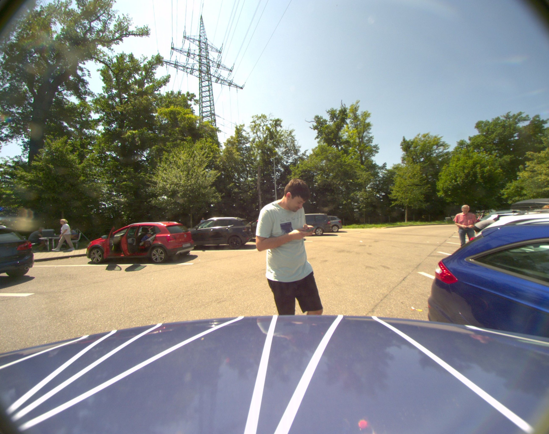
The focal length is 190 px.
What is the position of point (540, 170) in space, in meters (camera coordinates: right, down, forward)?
(18.71, -3.43, 13.61)

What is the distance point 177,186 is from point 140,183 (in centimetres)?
958

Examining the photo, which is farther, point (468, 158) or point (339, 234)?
point (468, 158)

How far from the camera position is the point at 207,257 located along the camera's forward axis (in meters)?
8.45

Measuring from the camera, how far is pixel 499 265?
56.6 inches

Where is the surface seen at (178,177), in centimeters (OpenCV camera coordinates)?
(-821, -353, 1628)

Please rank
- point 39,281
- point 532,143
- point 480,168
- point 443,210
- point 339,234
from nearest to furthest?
point 39,281, point 339,234, point 480,168, point 443,210, point 532,143

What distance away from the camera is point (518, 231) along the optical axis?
3.30 metres

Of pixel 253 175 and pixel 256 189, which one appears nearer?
pixel 256 189

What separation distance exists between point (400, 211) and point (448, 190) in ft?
38.4

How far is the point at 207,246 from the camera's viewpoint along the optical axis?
9550 millimetres

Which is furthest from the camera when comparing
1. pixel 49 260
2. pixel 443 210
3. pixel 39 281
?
pixel 443 210

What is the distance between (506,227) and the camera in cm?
347

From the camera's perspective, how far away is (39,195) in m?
11.0

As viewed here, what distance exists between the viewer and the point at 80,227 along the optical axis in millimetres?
18223

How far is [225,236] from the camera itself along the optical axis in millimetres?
9456

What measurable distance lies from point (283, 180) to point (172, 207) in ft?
54.0

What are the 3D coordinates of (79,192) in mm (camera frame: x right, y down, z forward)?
(-12348, -1699, 12165)

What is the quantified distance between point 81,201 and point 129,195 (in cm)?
882

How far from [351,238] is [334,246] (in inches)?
156

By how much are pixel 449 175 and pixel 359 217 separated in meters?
12.8

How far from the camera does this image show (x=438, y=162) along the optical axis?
38688mm

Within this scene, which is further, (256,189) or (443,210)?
(443,210)
